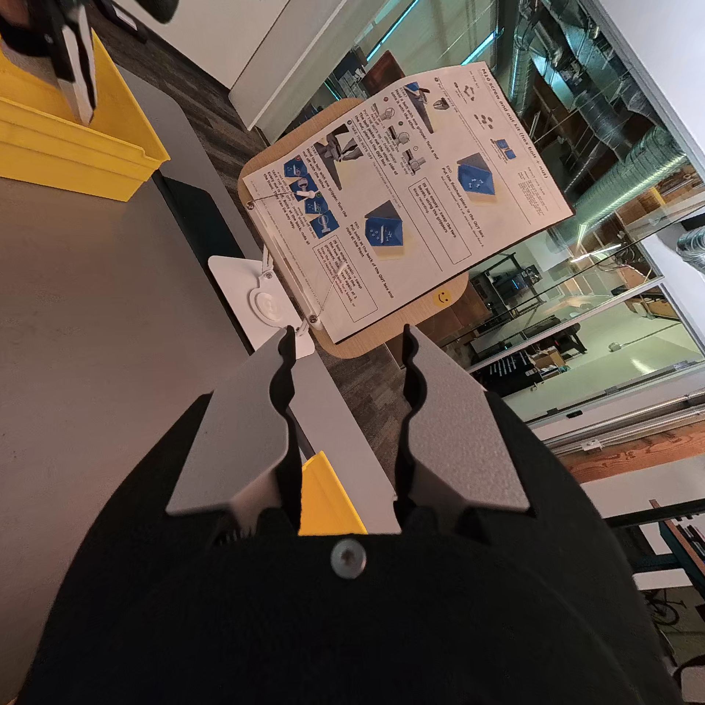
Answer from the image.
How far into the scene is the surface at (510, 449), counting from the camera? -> 2.9 in
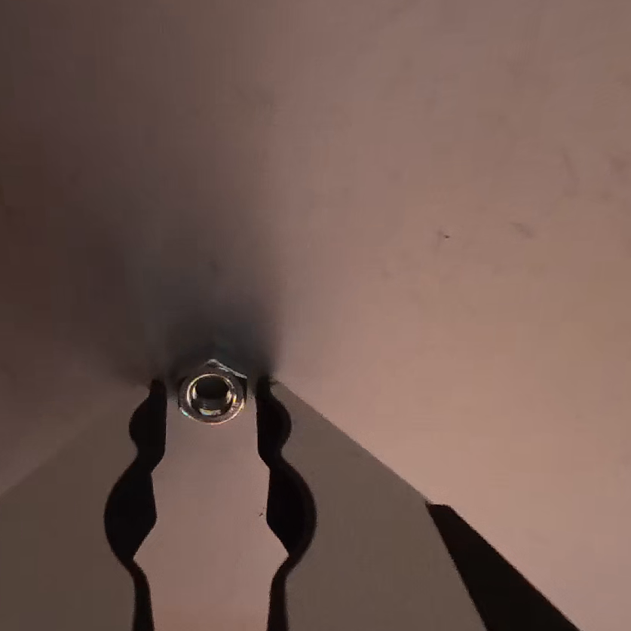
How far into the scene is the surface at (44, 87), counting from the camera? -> 4.9 in
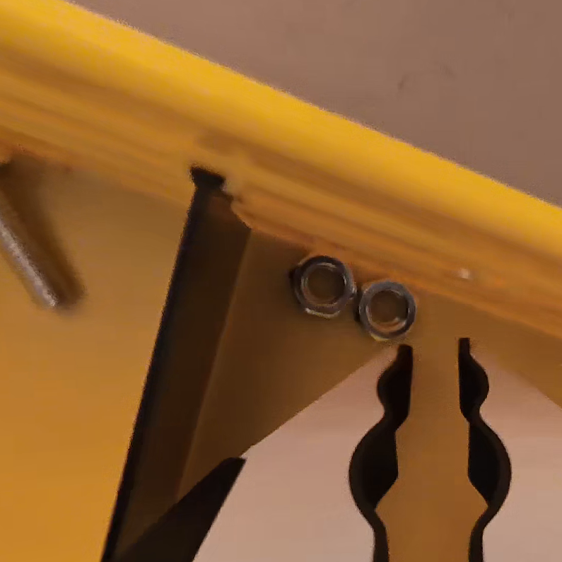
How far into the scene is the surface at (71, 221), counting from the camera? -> 6.6 in
